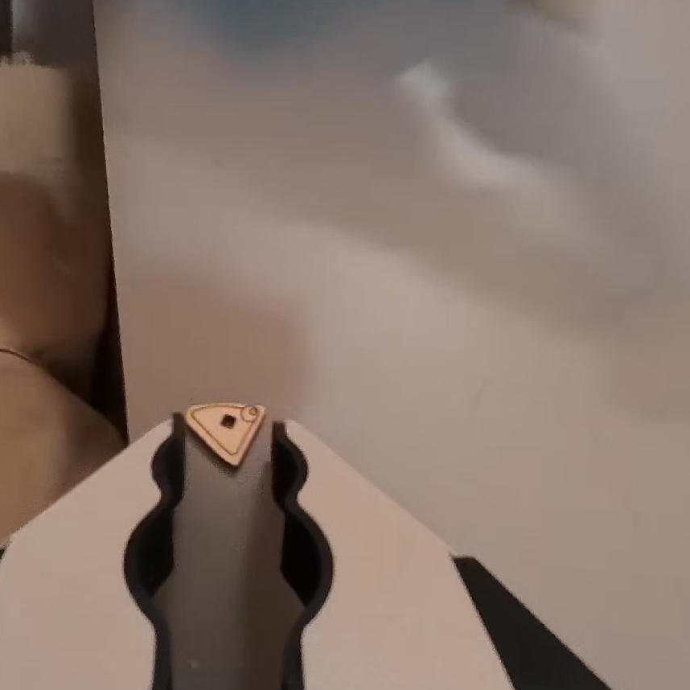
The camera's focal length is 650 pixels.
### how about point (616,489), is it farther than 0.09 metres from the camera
Yes

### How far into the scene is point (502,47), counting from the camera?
0.218 metres

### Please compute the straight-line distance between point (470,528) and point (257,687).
0.062 metres

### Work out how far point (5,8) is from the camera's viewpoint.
1.211 metres

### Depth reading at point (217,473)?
0.154 metres

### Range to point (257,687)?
0.132 metres

